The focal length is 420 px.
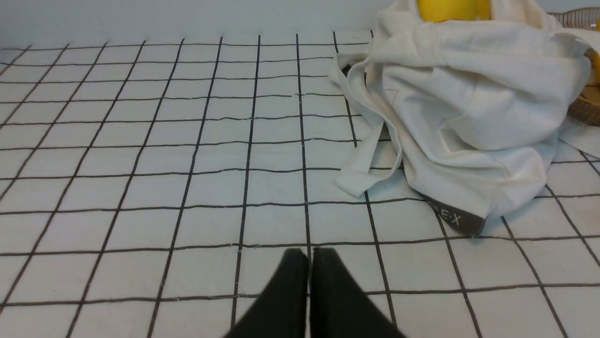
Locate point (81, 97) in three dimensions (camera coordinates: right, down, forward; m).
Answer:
(-0.225, -0.078, 0.436)

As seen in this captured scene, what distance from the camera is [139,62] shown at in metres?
0.493

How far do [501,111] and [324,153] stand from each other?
0.142 m

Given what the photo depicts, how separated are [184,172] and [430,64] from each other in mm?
209

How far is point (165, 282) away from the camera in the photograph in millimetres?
273

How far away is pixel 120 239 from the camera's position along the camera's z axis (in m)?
0.299

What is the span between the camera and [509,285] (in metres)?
0.270

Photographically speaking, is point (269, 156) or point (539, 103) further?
point (269, 156)

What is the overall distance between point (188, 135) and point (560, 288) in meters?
0.312

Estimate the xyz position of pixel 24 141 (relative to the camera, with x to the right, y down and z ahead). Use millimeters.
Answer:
(-250, -30, 382)

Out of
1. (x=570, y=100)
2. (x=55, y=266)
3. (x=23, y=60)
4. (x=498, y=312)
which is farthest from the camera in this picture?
(x=23, y=60)

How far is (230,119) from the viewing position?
409 millimetres

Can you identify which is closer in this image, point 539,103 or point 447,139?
point 539,103

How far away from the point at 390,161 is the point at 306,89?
0.454 ft

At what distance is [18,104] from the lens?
16.80 inches

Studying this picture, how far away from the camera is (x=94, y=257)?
28.7 centimetres

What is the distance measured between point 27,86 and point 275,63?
0.874 ft

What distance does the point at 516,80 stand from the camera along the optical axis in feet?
0.964

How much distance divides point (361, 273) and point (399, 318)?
0.037m

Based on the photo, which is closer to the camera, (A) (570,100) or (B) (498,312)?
(B) (498,312)

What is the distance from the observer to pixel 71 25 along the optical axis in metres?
0.518

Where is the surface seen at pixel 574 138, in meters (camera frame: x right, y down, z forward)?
(0.239, -0.032, 0.373)

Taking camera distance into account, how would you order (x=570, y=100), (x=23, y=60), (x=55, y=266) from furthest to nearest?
(x=23, y=60) > (x=570, y=100) > (x=55, y=266)
